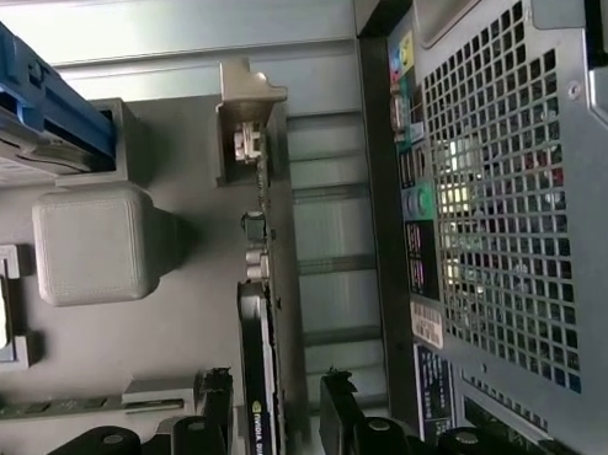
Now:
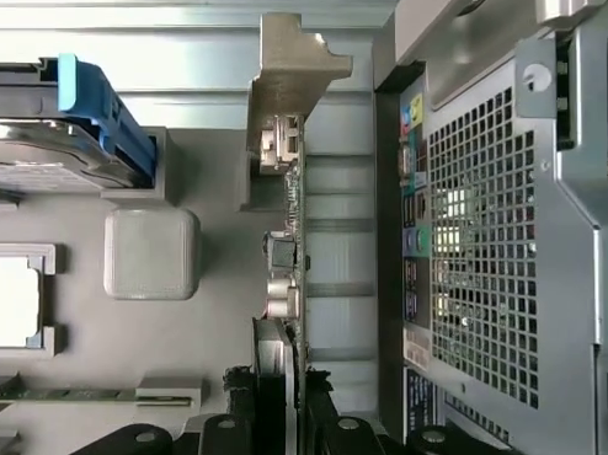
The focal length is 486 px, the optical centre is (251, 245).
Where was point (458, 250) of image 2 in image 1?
[467, 208]
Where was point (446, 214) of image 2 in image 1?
[449, 168]
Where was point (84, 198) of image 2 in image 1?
[43, 190]
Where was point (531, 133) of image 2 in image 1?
[551, 53]
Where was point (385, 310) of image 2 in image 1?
[388, 283]
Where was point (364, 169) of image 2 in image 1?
[353, 127]
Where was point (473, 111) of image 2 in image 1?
[474, 40]
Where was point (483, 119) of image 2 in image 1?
[487, 48]
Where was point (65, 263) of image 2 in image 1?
[31, 264]
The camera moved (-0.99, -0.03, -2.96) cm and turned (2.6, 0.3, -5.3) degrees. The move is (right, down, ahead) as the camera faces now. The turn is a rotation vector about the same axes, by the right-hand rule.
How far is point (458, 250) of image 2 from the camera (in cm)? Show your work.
In image 1: (467, 208)
Lens distortion: small
Without the rotation = (467, 208) rotated by (-2.6, -0.3, 5.3) degrees = (465, 250)
Parallax in x = 465 - 458 = 7 px, too small to triangulate
Depth: about 21.4 cm
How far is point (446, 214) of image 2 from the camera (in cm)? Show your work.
In image 1: (449, 168)
Lens distortion: small
Without the rotation = (449, 168) rotated by (-2.6, -0.3, 5.3) degrees = (450, 209)
Parallax in y = 209 - 214 = -5 px, too small to triangulate
Depth: about 22.5 cm
